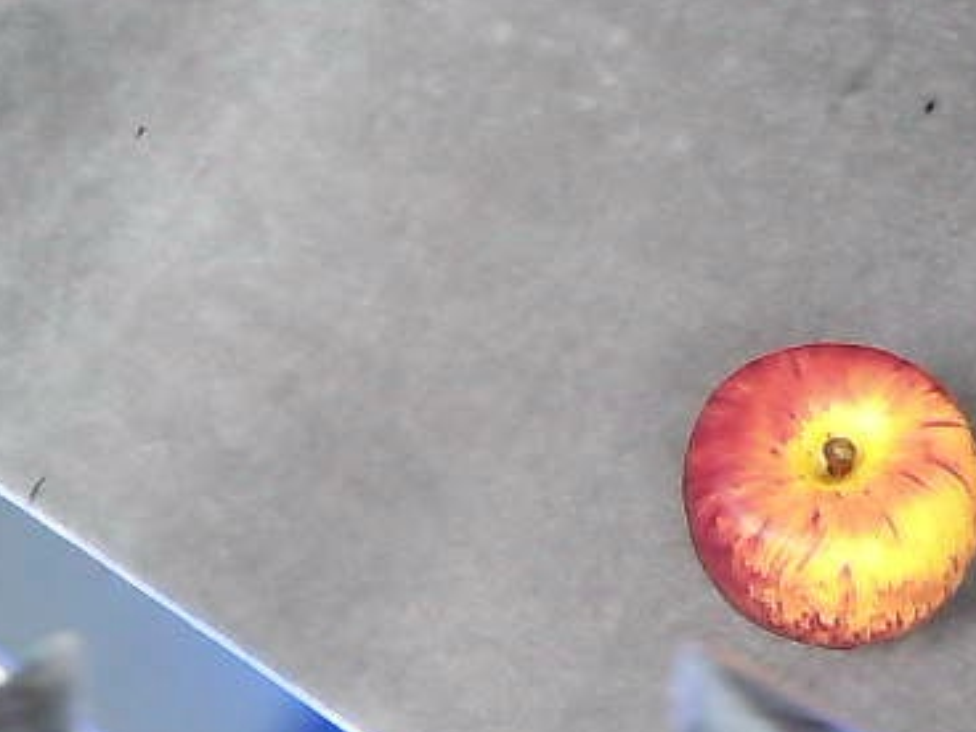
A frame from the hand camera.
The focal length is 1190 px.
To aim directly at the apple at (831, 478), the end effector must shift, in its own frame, down.
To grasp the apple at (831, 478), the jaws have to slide right.
